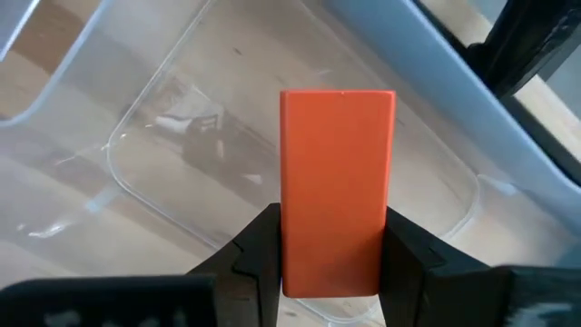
Can I get the width of the orange block in cm?
=> 2.9 centimetres
How far is the orange block from where the picture was taken in cm?
=> 7.9 centimetres
